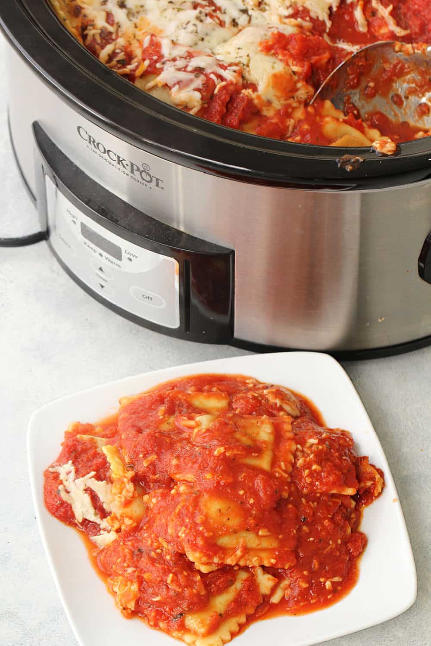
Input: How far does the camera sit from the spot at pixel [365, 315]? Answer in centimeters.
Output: roughly 84.6cm
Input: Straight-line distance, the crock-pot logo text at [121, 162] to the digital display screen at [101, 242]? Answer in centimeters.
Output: roughly 7.9cm
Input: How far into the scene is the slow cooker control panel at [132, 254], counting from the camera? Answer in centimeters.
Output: roughly 82.7cm
